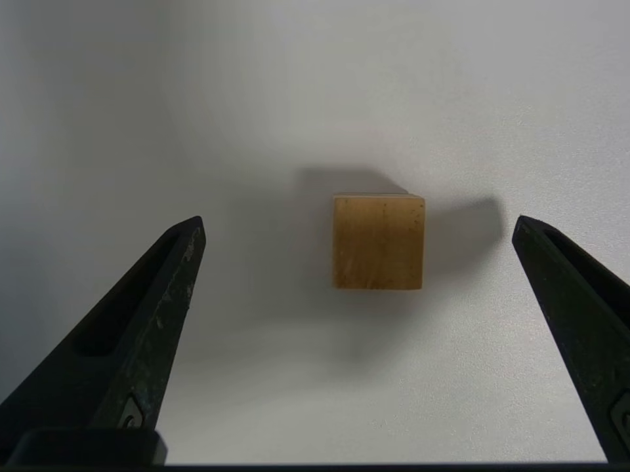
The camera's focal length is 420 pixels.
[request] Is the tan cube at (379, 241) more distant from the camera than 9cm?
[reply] Yep
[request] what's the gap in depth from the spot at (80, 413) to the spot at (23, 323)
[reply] 9cm
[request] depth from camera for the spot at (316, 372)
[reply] 15cm
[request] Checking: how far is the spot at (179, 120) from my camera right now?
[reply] 14cm
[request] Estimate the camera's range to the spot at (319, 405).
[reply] 15cm
